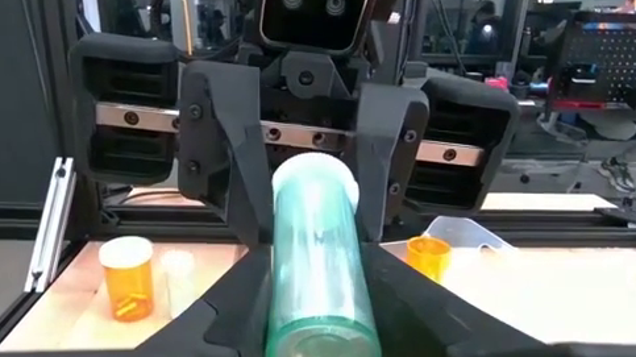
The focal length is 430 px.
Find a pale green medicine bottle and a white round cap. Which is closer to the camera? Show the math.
Pale green medicine bottle: at (324, 348), depth ≈ 8.0 cm
White round cap: at (125, 253), depth ≈ 37.2 cm
Compare the depths: 8.0 < 37.2
Closer to the camera: pale green medicine bottle
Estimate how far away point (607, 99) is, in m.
1.987
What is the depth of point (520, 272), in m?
0.477
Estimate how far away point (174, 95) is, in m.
0.180
